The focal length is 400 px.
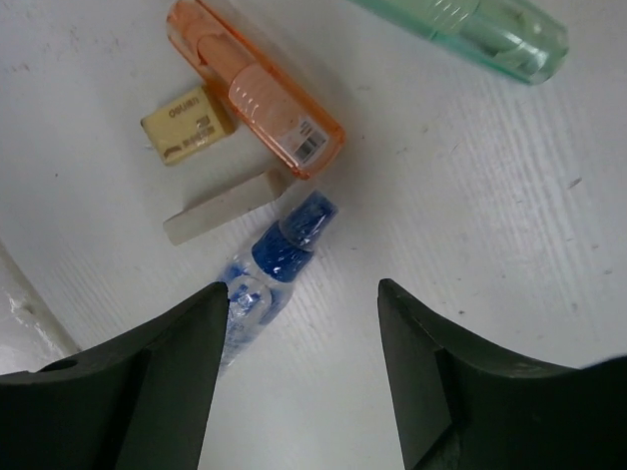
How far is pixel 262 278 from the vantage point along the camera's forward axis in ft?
0.57

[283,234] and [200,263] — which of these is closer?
[283,234]

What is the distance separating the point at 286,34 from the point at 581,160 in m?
0.12

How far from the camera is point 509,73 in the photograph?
14.0cm

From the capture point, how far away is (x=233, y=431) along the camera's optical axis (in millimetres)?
237

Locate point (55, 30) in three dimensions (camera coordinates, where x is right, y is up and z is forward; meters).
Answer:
(-0.111, 0.088, 0.169)

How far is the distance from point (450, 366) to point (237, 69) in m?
0.13

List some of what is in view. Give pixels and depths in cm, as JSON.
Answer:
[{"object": "orange highlighter", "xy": [257, 84], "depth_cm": 15.1}, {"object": "yellow eraser", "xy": [187, 125], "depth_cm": 16.2}, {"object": "blue-capped tube", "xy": [280, 244], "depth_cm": 16.1}]

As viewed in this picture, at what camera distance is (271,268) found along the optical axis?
0.16 m

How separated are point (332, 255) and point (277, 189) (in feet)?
0.14

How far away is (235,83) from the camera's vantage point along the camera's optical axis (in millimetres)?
153

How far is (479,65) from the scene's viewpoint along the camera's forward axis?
146 millimetres

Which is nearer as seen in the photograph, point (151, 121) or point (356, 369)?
point (151, 121)

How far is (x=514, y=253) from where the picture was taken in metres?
0.17

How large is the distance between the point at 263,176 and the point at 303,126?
1.00 inches

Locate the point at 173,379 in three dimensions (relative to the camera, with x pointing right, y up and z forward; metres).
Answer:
(-0.033, -0.034, 0.093)

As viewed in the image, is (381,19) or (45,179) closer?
(381,19)

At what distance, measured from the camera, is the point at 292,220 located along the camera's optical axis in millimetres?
161
